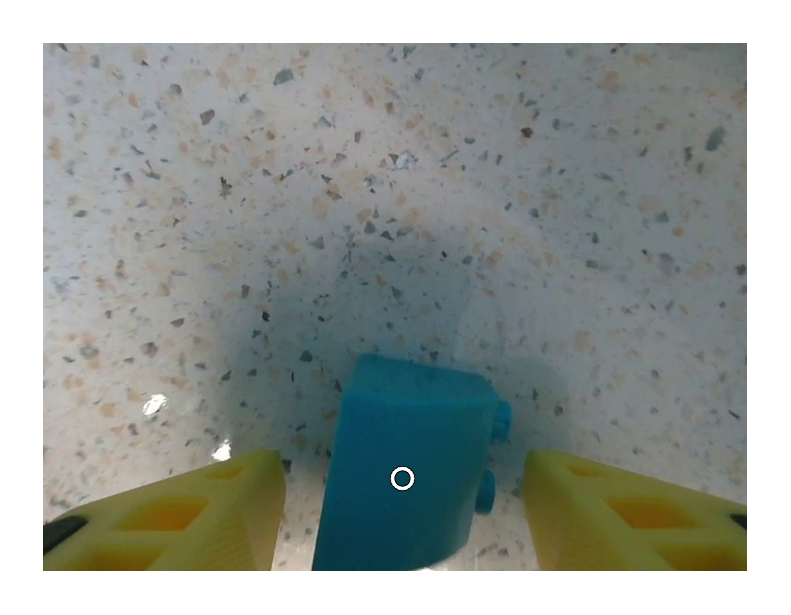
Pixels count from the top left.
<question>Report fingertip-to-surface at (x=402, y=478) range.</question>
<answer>0.024 m.</answer>
